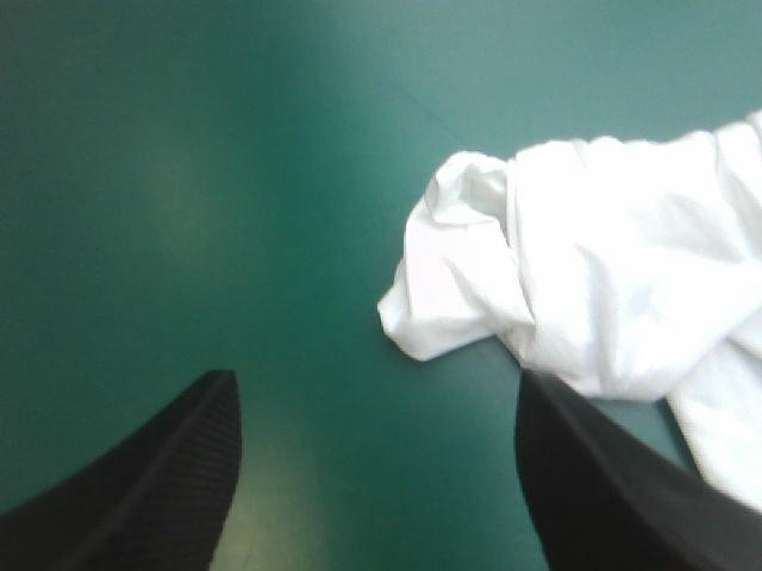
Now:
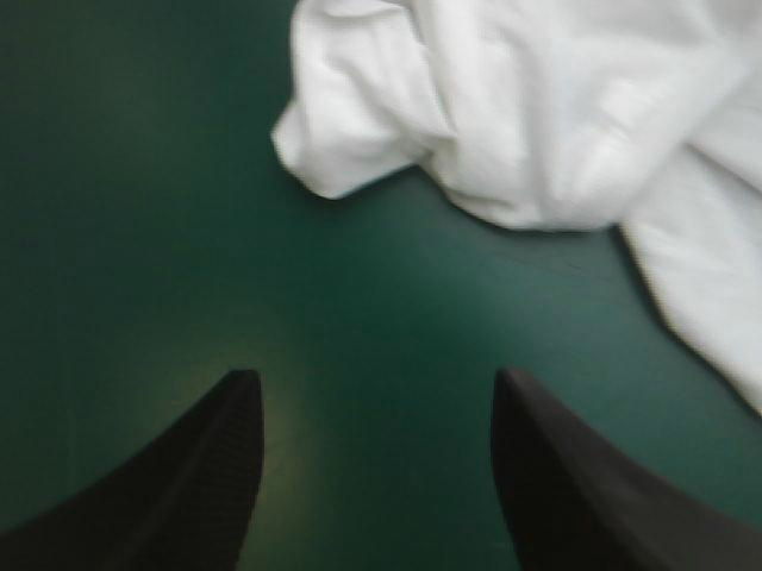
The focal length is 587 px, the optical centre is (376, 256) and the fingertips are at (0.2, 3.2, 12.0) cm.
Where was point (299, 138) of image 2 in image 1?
[400, 313]
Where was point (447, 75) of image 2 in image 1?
[528, 274]
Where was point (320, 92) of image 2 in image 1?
[422, 278]
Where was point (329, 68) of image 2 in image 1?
[431, 260]
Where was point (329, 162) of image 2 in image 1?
[423, 332]
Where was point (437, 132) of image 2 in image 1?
[518, 316]
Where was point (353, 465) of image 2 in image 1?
out of view
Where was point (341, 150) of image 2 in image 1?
[435, 324]
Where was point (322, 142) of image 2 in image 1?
[419, 316]
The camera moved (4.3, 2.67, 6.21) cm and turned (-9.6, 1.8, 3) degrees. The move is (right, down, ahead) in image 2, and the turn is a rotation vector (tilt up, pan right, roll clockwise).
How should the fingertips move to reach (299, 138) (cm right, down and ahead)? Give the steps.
Match in image 1: (400, 313)
Lens distortion: small
With the camera's turn undone = (400, 313) rotated by (9.6, -1.8, -3) degrees = (382, 214)
Shift in x = 382 − 299 = 83 px
Pixels from centre = 382 − 376 = 6 px
Depth = (focal length × move right − pixels from centre × move ahead) ÷ shift = (587 × 4.3 − 6 × 6.21) ÷ 83 = (2524.1 − 37.26) ÷ 83 = 2486.84 ÷ 83 = 30.0 cm
Right of the camera = (x − centre x) × depth ÷ focal length = (299 − 376) × 30.0 ÷ 587 = -3.9 cm
Down from the camera = (y − centre y) × depth ÷ focal length = (138 − 256) × 30.0 ÷ 587 = -6.0 cm
Offset = (right, down, depth) − fingertips = (-3.9, -6.0, 30.0) − (0.2, 3.2, 12.0) = (-4.1, -9.2, 18.0) cm
Would the fingertips close on that exact spot? no
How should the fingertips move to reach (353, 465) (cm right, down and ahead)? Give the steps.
Match in image 1: out of view, so can't triangulate
Depth ≈ 29.2 cm
Right of the camera = (x − centre x) × depth ÷ focal length = (353 − 376) × 29.2 ÷ 587 = -1.1 cm
Down from the camera = (y − centre y) × depth ÷ focal length = (465 − 256) × 29.2 ÷ 587 = 10.4 cm
Offset = (right, down, depth) − fingertips = (-1.1, 10.4, 29.2) − (0.2, 3.2, 12.0) = (-1.3, 7.2, 17.2) cm
Would the fingertips close on that exact spot? no
